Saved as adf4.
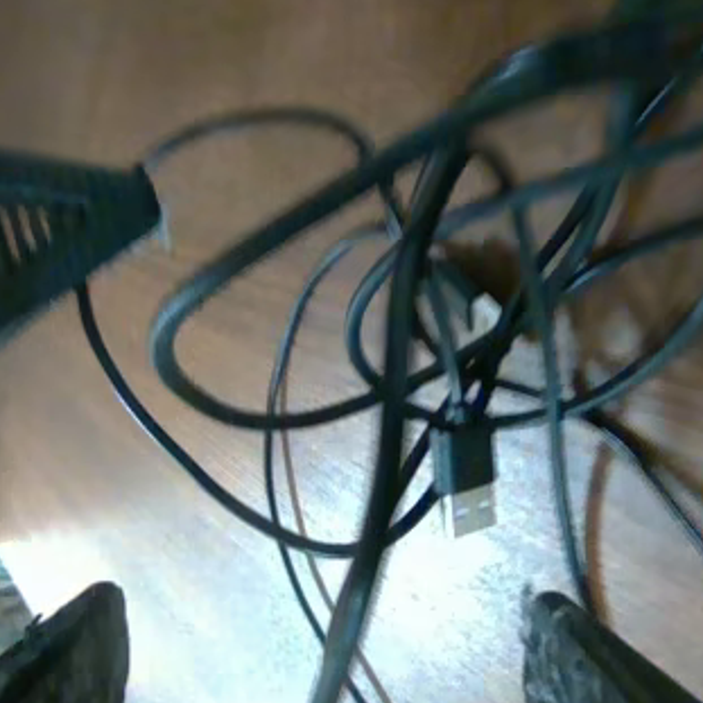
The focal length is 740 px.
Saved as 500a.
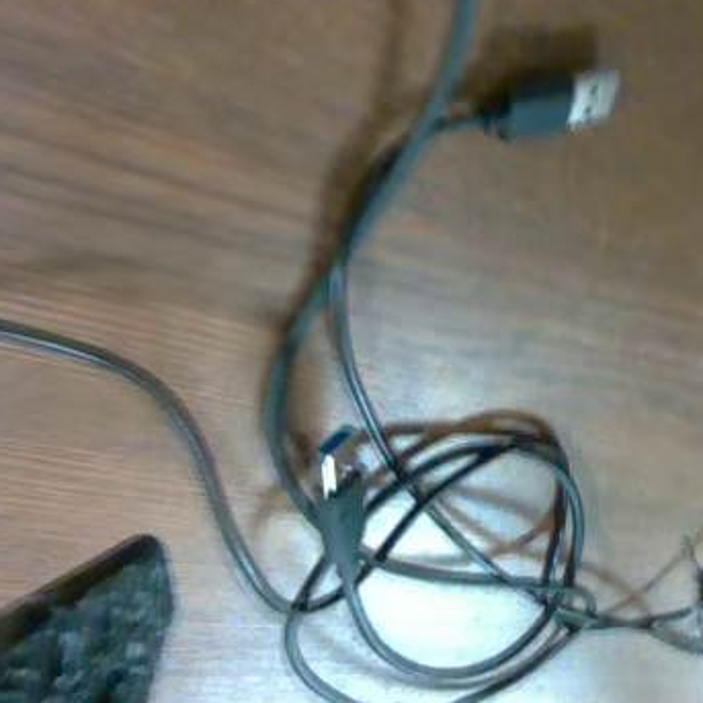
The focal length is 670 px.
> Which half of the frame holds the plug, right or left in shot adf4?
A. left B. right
B
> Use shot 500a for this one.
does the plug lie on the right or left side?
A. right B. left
A
